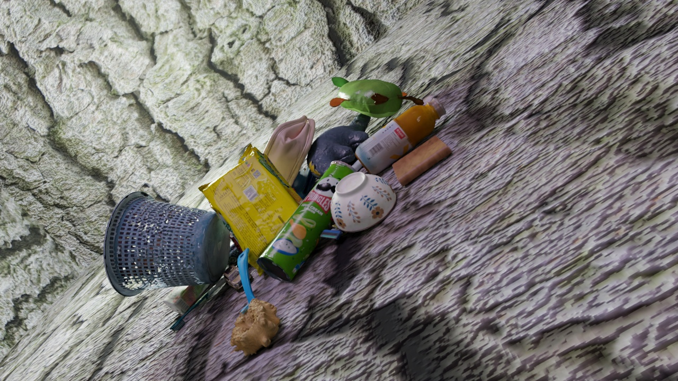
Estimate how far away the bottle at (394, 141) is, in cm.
94.6
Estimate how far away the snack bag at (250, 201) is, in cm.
96.5
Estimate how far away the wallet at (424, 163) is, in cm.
85.8
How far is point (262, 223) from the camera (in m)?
1.002
